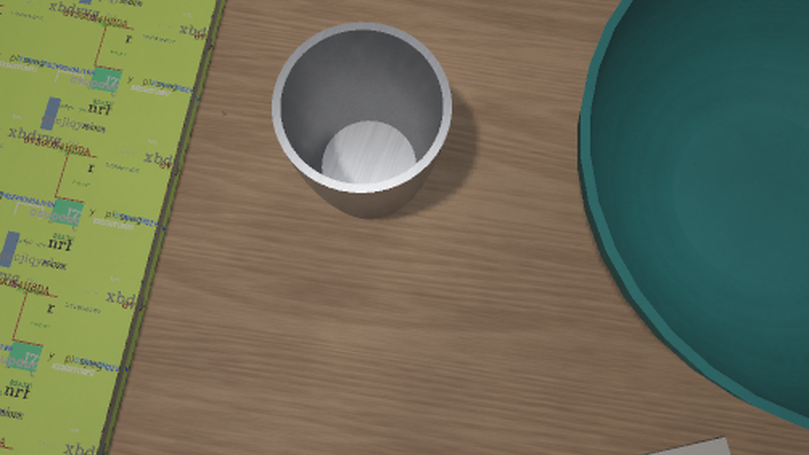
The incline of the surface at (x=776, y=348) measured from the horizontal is 45°.
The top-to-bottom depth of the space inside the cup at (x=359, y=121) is 6.8 centimeters.
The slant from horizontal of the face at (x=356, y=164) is 0°.
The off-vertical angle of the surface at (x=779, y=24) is 40°.
